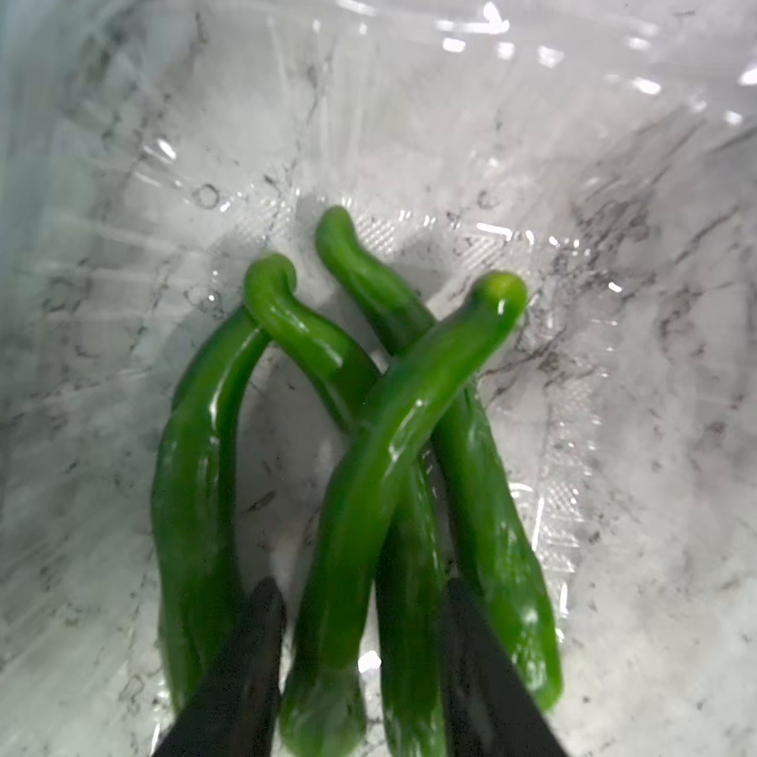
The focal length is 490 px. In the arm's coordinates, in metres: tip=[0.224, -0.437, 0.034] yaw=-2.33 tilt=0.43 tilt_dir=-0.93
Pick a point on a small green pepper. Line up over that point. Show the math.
Small green pepper: pixel (196, 473)
Where the gripper would land: (348, 600)
Error right in the image: about -0.031 m
Error up in the image: about 0.021 m
Image right, in the arm's axes = (cos(yaw), sin(yaw)) = (cos(-2.33), sin(-2.33)) = (-0.688, -0.725)
Image up, in the arm's axes = (-sin(yaw), cos(yaw)) = (0.725, -0.688)
Move = error right * image right + error up * image up = -0.031 * (-0.688, -0.725) + 0.021 * (0.725, -0.688) = (0.037, 0.008) m
New position = tip + move = (0.224, -0.437) + (0.037, 0.008) = (0.261, -0.429) m
Length of the move = sqrt(0.037^2 + 0.008^2) = 0.038 m
Lined up already (within 0.02 m)? 0.038 >= 0.02, so no
